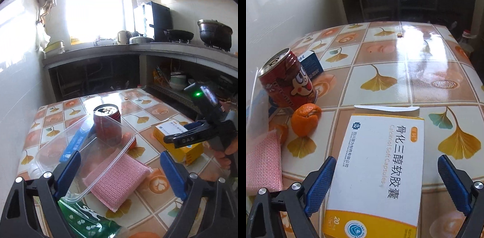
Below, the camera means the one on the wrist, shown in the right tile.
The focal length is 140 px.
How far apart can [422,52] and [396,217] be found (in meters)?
0.26

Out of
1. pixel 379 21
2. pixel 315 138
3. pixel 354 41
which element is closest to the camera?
pixel 315 138

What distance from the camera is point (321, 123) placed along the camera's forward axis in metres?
0.18

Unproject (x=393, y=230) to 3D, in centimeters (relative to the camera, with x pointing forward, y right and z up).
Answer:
(6.5, 1.4, -7.2)

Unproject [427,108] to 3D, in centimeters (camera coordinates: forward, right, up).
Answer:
(15.1, 7.5, 1.3)

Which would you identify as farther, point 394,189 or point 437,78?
point 437,78

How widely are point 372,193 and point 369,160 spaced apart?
0.085 feet

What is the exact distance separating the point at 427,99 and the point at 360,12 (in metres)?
1.45

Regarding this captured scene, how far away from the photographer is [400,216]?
6.9 centimetres

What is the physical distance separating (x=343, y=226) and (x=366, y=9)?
158.6cm

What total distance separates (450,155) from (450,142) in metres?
0.01

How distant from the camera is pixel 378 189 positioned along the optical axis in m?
0.09

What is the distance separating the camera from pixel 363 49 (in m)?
0.27

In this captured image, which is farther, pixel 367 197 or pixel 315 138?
pixel 315 138

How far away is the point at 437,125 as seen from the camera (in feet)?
0.45

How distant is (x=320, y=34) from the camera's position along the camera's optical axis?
0.42m

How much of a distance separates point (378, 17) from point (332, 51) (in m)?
1.24

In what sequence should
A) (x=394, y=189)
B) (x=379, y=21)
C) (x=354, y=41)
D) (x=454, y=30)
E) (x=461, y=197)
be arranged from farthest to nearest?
(x=379, y=21), (x=454, y=30), (x=354, y=41), (x=394, y=189), (x=461, y=197)

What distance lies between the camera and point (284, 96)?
15.8 centimetres

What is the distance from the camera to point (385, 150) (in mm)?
103

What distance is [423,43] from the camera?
24.0 cm

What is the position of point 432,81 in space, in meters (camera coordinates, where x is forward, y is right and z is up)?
(0.174, 0.096, 0.056)

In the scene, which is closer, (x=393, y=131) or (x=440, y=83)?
(x=393, y=131)
